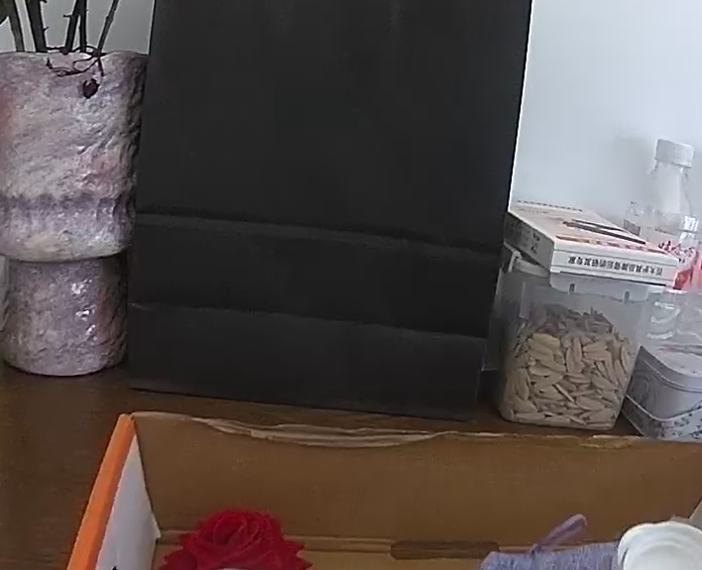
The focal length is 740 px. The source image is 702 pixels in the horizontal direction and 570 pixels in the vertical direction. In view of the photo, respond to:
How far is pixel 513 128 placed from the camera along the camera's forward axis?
0.480 metres

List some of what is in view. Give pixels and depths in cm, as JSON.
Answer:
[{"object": "seed jar", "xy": [569, 357], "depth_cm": 51.9}, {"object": "black paper bag", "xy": [324, 177], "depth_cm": 49.5}]

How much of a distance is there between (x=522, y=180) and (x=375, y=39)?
19.8cm

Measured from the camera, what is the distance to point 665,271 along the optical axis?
0.470 m

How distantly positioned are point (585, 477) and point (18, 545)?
0.291m

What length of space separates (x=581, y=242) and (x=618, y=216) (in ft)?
0.592

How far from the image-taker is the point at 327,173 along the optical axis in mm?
494

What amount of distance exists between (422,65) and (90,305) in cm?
29.0

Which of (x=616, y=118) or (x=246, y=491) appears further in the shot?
(x=616, y=118)

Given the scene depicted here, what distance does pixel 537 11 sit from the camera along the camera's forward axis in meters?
0.575

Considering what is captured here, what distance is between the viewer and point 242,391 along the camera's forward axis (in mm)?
524

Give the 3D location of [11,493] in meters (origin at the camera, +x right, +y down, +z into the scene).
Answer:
(-0.188, 0.111, 0.367)

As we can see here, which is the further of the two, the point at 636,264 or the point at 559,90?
the point at 559,90

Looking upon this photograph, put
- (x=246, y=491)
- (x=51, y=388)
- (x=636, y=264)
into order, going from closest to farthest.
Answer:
(x=246, y=491)
(x=636, y=264)
(x=51, y=388)

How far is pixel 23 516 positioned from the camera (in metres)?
0.347

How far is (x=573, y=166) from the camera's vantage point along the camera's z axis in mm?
606

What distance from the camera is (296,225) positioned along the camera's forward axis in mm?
502

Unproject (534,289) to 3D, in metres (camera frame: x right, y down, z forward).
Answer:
(0.129, 0.001, 0.511)
